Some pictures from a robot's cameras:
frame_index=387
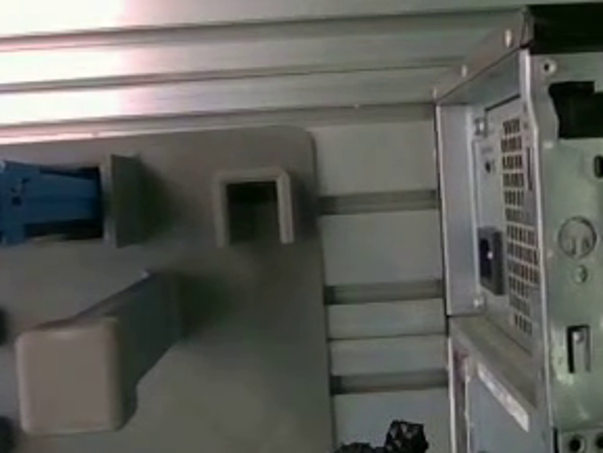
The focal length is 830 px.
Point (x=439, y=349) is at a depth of 14.5 inches.
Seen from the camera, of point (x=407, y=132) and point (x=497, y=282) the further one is point (x=407, y=132).
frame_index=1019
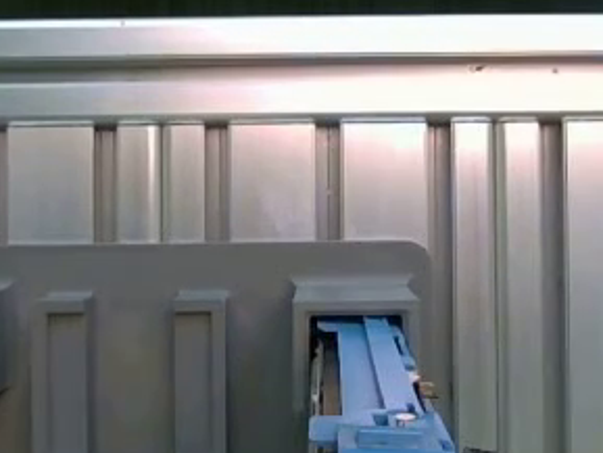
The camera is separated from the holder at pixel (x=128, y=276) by 11.3 inches.
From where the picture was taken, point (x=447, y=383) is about 11.6 inches away.
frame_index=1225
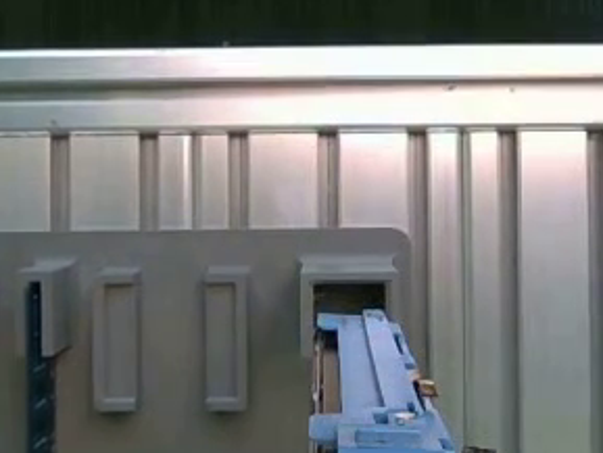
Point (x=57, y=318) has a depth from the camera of 13.6 inches.
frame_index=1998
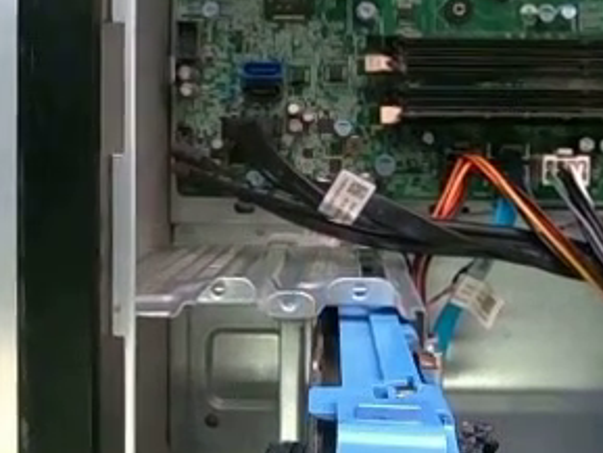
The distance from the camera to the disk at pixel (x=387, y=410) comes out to 5.5 inches.
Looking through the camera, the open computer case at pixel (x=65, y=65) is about 7.6 inches away.
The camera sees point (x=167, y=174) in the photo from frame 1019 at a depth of 11.6 inches.
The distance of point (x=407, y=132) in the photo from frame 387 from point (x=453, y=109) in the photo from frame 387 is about 0.9 inches.
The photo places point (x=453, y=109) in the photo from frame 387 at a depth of 13.9 inches.
